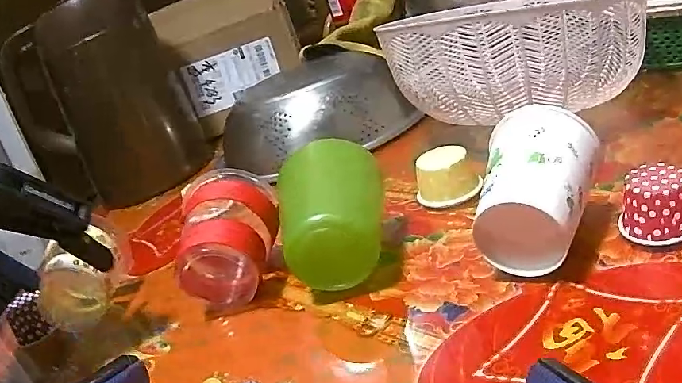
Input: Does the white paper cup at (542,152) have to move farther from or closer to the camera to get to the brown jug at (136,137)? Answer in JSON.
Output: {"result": "farther"}
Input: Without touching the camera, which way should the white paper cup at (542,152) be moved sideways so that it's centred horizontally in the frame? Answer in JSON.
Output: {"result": "left"}
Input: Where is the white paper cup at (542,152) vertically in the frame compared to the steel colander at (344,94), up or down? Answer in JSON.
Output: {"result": "down"}
